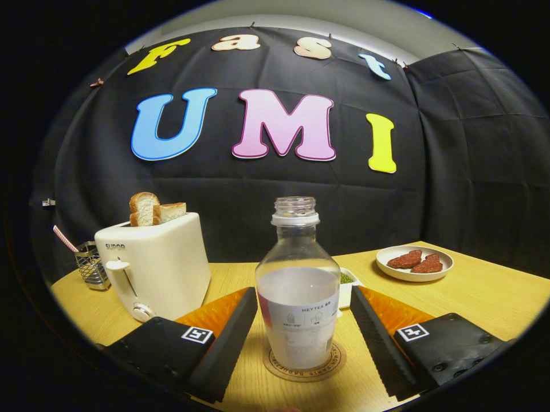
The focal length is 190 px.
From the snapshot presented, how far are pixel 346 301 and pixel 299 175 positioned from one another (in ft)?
1.45

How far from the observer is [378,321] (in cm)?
7.5

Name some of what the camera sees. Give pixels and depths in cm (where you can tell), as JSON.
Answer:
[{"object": "white plate", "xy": [415, 264], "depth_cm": 34.2}, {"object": "cream toaster", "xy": [156, 269], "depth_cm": 16.7}, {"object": "striped straw", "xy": [65, 239]}, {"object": "small white dish", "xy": [348, 285]}, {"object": "round coaster", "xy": [305, 375]}, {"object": "wooden tabletop", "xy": [484, 297]}]

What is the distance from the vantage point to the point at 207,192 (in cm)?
51.9

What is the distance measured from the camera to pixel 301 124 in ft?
1.89

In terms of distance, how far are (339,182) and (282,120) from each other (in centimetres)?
31.4

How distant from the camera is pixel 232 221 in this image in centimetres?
53.8

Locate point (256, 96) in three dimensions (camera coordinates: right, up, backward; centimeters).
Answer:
(-8.0, 42.8, -53.8)

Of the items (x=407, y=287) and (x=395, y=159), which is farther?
(x=395, y=159)

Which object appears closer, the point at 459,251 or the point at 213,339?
the point at 213,339

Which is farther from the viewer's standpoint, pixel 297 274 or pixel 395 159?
pixel 395 159

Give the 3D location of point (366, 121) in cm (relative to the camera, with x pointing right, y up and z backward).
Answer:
(36.3, 41.6, -64.5)

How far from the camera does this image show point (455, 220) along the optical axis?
0.61 meters

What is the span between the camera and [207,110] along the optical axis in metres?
0.51

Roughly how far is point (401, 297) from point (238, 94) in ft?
2.55

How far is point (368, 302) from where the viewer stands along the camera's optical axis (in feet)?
0.33

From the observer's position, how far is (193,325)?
8.1 centimetres

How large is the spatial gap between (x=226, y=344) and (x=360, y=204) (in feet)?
2.21
